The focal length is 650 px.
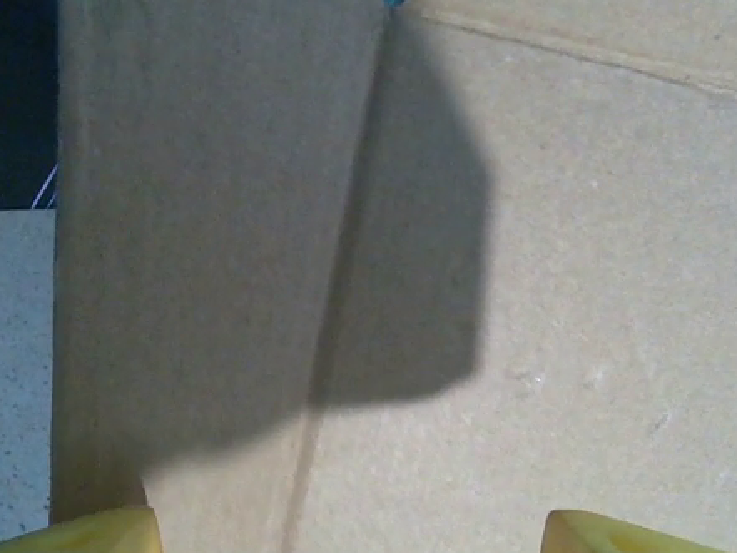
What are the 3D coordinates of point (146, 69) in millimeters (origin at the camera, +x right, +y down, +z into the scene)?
(-26, -24, 76)

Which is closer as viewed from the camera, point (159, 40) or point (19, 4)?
point (159, 40)

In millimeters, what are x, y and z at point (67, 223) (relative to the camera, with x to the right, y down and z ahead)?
(-37, -6, 78)

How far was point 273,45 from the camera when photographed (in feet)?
0.266

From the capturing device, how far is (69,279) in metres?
0.080

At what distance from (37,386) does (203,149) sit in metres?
0.418

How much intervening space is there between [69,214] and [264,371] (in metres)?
0.035

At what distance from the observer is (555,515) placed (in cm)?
8.9

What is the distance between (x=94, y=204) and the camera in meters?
0.078

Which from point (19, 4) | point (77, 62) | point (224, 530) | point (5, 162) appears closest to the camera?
point (77, 62)

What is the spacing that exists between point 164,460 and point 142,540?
0.51 inches

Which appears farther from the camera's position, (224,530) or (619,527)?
(224,530)

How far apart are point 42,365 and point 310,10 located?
1.450 feet

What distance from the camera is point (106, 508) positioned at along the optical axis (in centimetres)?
9.2

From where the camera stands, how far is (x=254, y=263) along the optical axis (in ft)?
0.294

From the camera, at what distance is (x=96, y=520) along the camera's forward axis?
0.267ft

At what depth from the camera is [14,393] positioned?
0.414 meters
